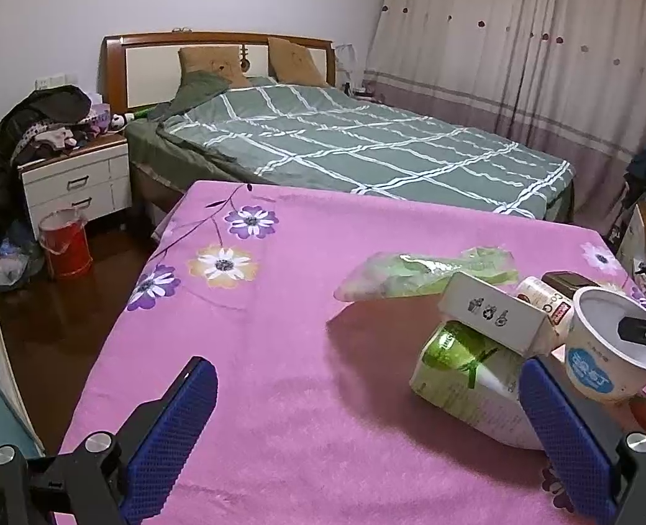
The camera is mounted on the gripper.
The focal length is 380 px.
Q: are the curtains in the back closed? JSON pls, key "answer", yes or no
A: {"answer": "yes"}
Q: Who is nearer to the camera, the surface at (422,291) or the surface at (564,82)?
A: The surface at (422,291)
Q: Estimate depth: the tabletop at (268,346). Roughly is fine.
A: ~30cm
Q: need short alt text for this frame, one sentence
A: Gripper fingers over a pink floral cloth with packages piled on the right, in a bedroom with a made bed behind.
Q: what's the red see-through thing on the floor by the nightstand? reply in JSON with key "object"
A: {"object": "bucket"}
Q: Find the depth of the surface at (359,2). Roughly is fine.
A: ~287cm
